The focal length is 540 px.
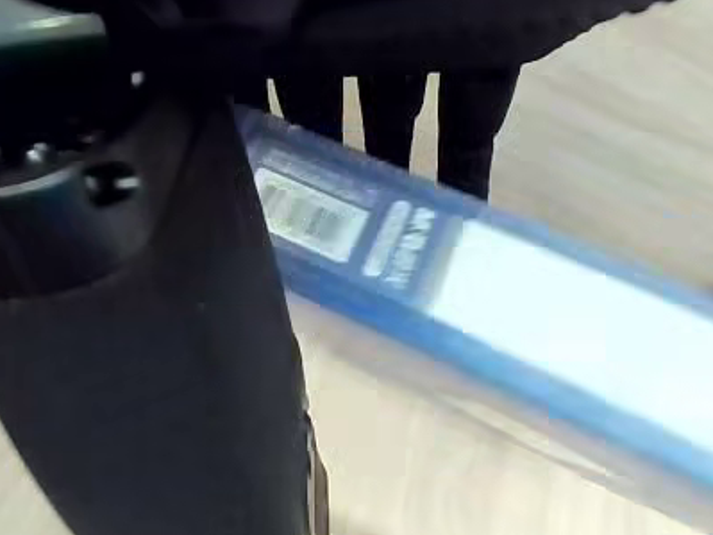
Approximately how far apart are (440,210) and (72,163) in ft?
0.189

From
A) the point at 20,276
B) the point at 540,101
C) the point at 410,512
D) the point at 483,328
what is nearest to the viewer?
the point at 20,276

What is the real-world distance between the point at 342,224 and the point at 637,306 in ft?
0.154

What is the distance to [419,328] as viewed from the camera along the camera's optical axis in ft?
0.276

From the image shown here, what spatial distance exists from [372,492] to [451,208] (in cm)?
23.0

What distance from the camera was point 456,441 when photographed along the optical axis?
313 mm

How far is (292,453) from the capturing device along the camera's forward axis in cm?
7.9

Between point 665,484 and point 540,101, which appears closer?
point 665,484

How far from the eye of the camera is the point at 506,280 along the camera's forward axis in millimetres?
86

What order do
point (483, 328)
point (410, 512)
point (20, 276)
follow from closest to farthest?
point (20, 276)
point (483, 328)
point (410, 512)

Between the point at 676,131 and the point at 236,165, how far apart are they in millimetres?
247

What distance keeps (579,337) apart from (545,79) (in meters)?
0.198

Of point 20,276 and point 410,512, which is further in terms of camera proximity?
point 410,512

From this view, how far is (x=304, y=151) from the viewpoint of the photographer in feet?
0.299

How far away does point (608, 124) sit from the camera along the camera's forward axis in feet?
0.840

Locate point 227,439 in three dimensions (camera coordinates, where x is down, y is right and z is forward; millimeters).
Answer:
(21, -16, 67)

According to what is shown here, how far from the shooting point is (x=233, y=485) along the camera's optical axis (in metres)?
0.071

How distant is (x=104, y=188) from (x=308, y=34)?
25mm

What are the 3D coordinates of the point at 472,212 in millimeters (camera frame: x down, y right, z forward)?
(-9, 19, 88)

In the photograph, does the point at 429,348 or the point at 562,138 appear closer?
the point at 429,348

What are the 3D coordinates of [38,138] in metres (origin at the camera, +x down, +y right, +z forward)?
(-0.012, -0.030, 0.049)

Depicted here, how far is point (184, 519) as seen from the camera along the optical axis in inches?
2.76

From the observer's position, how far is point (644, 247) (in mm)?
307
